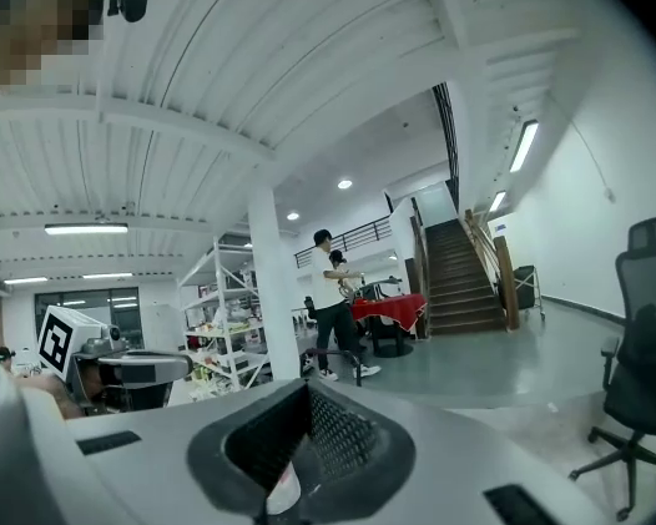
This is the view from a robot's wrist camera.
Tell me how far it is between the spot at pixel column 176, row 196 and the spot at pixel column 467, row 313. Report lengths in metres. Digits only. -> 4.600
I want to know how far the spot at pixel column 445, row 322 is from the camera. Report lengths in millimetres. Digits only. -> 2705
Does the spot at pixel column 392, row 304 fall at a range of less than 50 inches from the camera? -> No.
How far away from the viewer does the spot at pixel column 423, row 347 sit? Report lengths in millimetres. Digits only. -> 2271
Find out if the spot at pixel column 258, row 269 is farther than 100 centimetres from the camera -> Yes.
